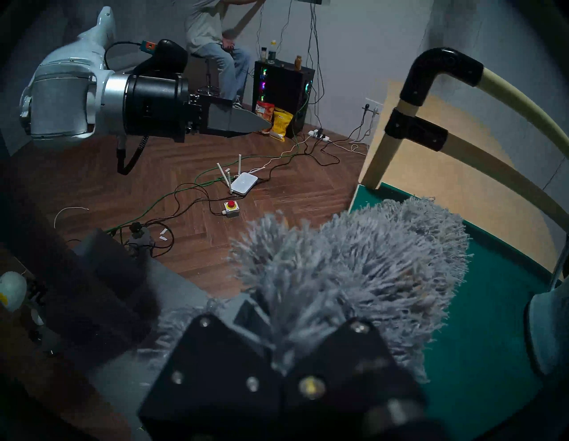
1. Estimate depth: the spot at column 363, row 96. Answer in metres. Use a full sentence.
From the lens, the spot at column 363, row 96 is about 1.86 m away.
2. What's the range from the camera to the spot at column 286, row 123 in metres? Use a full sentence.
The camera is separated from the spot at column 286, row 123 by 1.85 m.
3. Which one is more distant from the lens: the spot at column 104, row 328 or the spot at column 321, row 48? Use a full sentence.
Depth comparison of the spot at column 104, row 328 and the spot at column 321, row 48: the farther is the spot at column 321, row 48.
